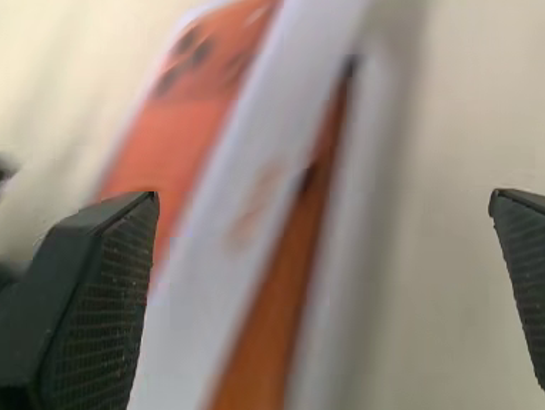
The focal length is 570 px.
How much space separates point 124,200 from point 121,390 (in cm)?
2.9

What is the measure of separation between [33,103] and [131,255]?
0.341 meters

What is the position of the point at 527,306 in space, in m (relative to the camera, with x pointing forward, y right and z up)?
(0.092, 0.042, -0.017)

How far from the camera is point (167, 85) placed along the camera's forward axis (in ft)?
0.742

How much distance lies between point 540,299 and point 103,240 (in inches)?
2.58

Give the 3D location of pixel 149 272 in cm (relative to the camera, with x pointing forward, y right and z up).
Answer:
(9.8, -2.1, -1.1)

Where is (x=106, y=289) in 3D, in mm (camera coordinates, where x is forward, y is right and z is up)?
(75, -22, -11)

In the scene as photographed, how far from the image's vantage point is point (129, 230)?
8.5cm

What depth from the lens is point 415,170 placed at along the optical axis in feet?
0.599

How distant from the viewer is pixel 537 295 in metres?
0.088

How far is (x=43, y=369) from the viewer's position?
0.057 meters

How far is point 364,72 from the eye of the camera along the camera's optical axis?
0.201 metres

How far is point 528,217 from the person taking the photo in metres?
0.091

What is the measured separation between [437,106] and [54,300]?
0.154 m

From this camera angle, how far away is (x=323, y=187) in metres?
0.180

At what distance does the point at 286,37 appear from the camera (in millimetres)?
176
